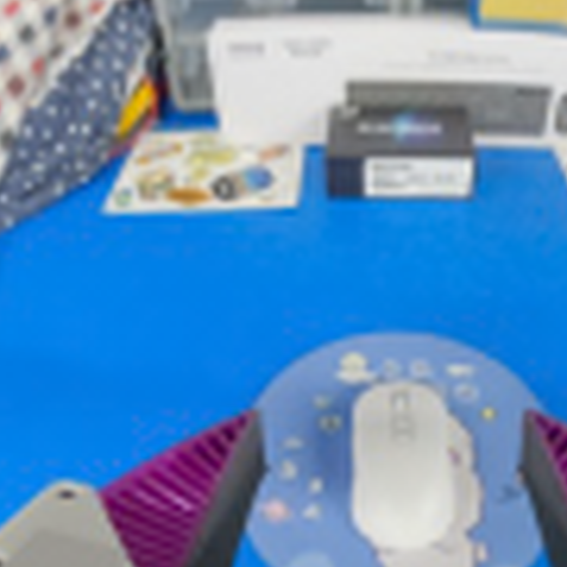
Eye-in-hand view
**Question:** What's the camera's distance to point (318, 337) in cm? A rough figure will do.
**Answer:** 43 centimeters

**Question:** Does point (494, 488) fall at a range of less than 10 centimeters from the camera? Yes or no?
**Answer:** no

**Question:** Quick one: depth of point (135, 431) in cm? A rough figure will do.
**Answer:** 39 centimeters

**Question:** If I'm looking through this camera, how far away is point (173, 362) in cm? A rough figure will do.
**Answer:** 43 centimeters

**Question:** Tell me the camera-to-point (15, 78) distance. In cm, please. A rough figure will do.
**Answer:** 50 centimeters

